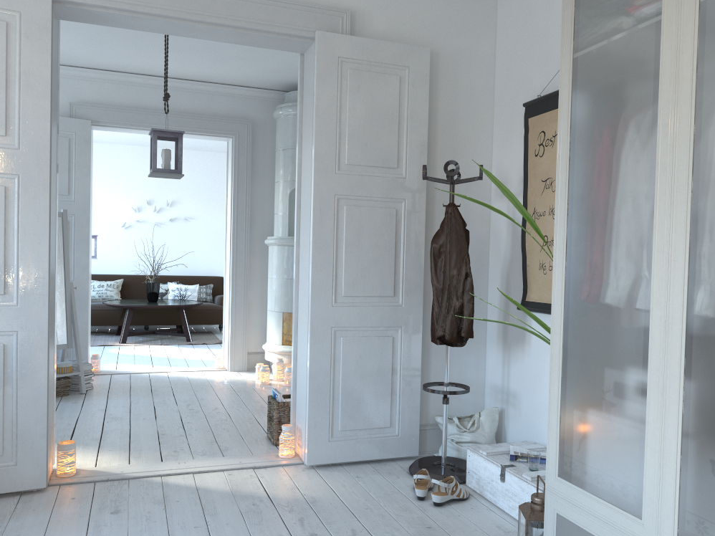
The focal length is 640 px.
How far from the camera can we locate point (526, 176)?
3454 mm

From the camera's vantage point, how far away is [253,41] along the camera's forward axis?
3485 millimetres

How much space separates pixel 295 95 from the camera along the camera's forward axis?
6.10m

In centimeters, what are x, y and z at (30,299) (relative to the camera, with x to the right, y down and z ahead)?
(-152, 14, 295)

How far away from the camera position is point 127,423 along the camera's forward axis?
14.0ft

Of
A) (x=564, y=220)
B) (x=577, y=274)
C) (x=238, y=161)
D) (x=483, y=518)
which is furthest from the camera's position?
(x=238, y=161)

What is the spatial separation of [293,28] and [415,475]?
2.38 metres

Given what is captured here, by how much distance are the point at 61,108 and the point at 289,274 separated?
255 cm

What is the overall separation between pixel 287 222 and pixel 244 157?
0.85m

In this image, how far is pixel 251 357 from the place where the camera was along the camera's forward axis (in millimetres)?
6417

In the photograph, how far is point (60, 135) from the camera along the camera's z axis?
5.70 meters

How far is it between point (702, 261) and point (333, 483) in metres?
2.42

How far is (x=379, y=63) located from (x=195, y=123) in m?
3.15

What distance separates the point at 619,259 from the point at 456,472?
187 centimetres

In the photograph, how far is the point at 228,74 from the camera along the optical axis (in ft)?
19.2

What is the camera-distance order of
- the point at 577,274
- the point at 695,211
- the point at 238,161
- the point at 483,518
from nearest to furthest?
1. the point at 483,518
2. the point at 695,211
3. the point at 577,274
4. the point at 238,161

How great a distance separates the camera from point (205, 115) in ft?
20.3

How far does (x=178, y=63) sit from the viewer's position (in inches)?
220

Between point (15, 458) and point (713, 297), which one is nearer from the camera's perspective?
point (15, 458)

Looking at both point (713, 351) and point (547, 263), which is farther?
point (713, 351)

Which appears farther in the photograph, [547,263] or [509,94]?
[509,94]

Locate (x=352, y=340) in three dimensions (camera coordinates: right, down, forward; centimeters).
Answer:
(-3, 40, 349)

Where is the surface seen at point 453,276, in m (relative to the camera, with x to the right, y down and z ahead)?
(0.49, 0.04, 3.26)
